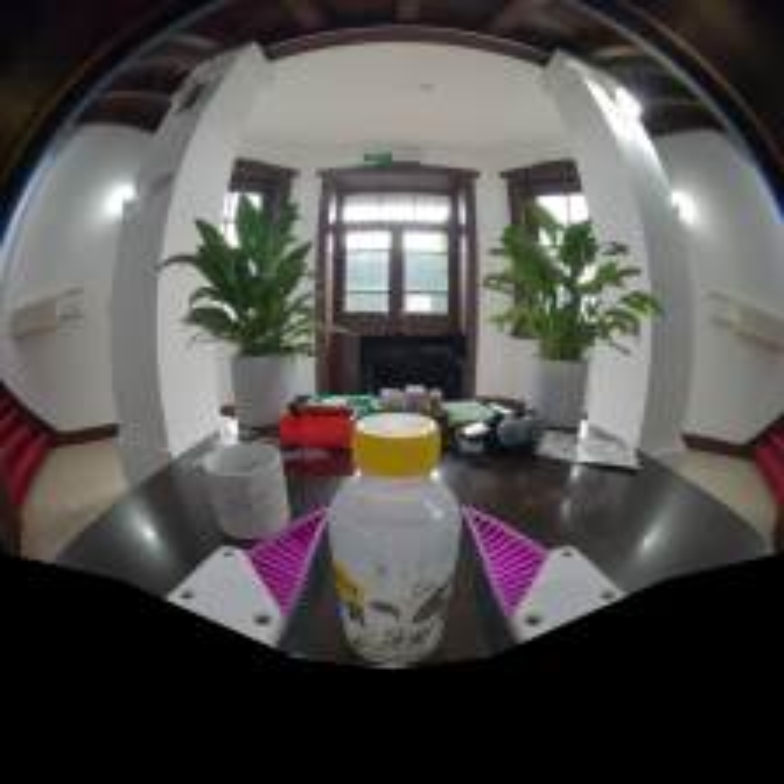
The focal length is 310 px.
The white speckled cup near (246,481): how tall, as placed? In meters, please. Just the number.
0.080
